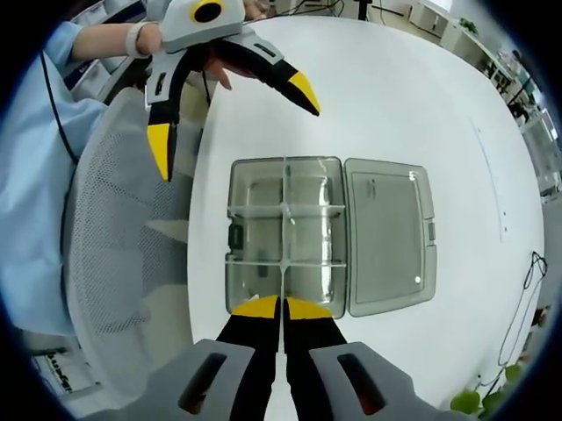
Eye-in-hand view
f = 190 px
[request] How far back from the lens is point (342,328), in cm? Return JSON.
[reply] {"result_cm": 18}
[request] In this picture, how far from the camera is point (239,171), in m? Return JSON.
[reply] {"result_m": 0.19}
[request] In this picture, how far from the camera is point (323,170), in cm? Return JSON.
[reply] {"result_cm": 20}
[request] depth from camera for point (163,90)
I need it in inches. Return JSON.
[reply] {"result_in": 4}
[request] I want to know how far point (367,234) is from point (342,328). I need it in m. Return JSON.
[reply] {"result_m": 0.12}
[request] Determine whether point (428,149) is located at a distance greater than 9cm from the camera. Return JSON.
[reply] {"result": true}
